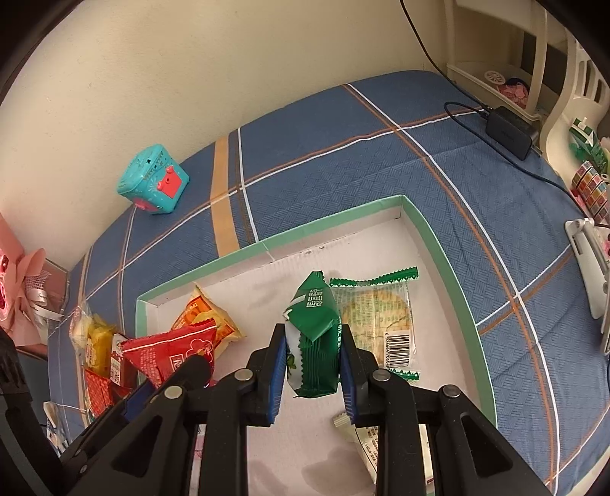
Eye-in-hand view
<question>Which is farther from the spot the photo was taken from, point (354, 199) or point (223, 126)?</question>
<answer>Point (223, 126)</answer>
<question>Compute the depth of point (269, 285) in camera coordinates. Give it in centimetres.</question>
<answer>~19.9 centimeters</answer>
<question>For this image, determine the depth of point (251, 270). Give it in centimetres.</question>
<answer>~20.9 centimeters</answer>
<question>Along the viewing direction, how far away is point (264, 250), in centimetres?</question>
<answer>~19.2 centimeters</answer>
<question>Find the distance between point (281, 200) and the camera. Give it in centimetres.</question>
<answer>~22.7 centimeters</answer>
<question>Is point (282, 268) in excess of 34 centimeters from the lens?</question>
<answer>Nope</answer>
